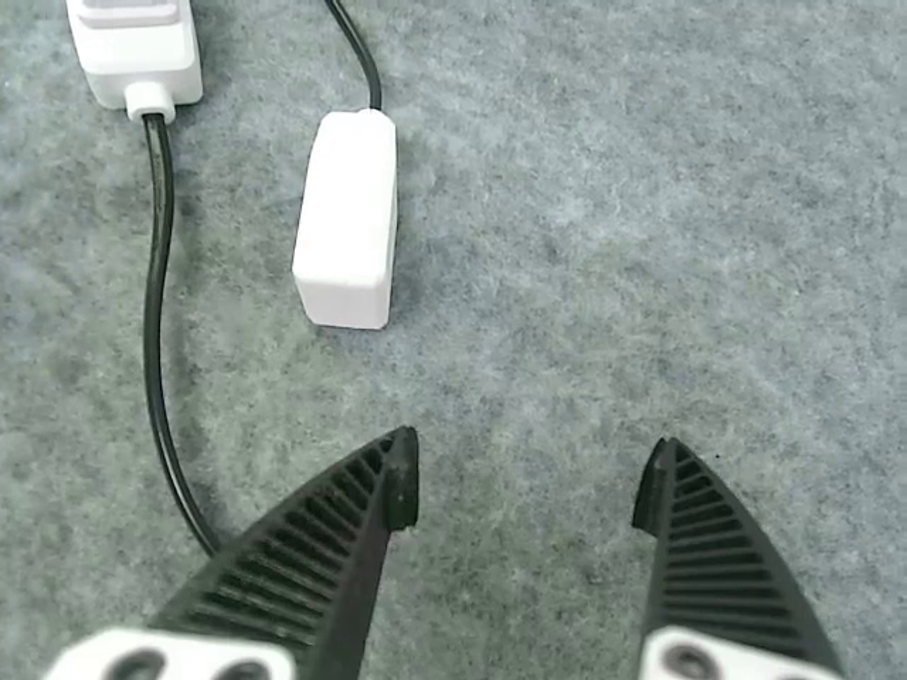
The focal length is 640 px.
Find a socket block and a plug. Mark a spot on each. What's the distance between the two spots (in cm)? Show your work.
Socket block: pixel (347, 218), depth ≈ 15.3 cm
Plug: pixel (135, 48), depth ≈ 16.9 cm
Offset across the image ≈ 7.6 cm
Depth offset = 16.9 - 15.3 = 1.6 cm
Total distance = √(offset across the image² + depth offset²) = √(7.6² + 1.6²) = 7.8 cm
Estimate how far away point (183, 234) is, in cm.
17.3
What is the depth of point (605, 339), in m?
0.188
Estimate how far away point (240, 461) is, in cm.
15.5
